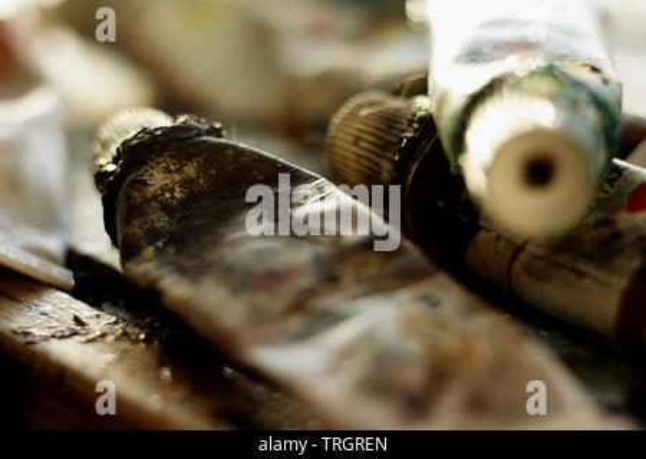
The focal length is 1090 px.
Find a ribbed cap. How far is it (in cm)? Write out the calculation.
Pixel: (373, 138)
Edge pixels: (335, 175), (421, 99)
Size in pixels = √((421 − 335)² + (175 − 99)²) = 115 px
Real size ≈ 1.9 cm
Depth = focal length × real size / size in pixels = 1090 × 1.9 / 115 = 18.0 cm
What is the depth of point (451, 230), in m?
0.156
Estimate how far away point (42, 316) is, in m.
0.149
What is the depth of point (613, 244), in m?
0.141
